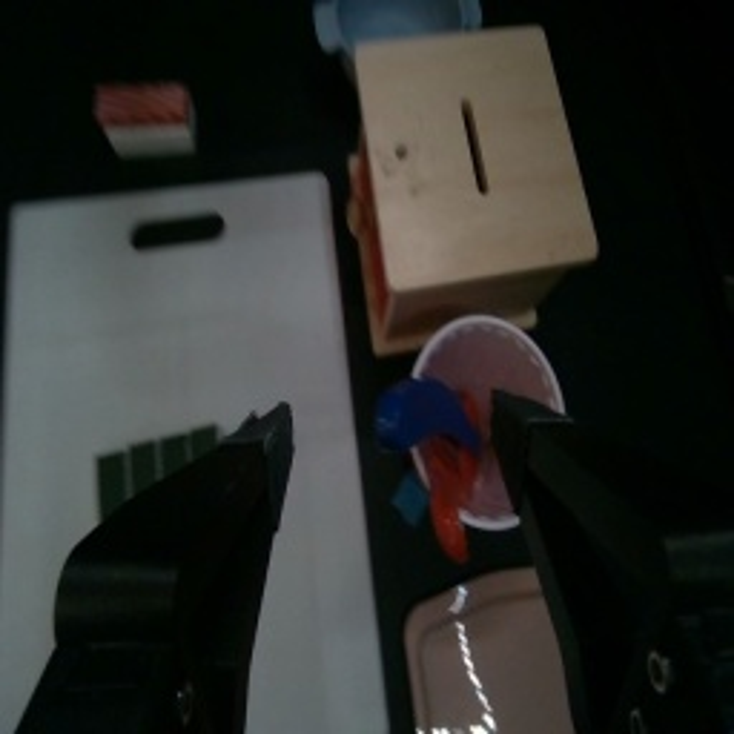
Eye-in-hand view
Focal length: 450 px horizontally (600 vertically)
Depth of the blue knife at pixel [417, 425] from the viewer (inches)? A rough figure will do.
~10in
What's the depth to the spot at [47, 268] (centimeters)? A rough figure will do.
~39cm
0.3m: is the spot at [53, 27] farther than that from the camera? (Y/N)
Y
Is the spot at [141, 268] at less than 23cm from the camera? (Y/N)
N
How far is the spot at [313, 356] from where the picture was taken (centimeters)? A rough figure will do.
~39cm
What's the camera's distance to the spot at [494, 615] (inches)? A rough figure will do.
~14in
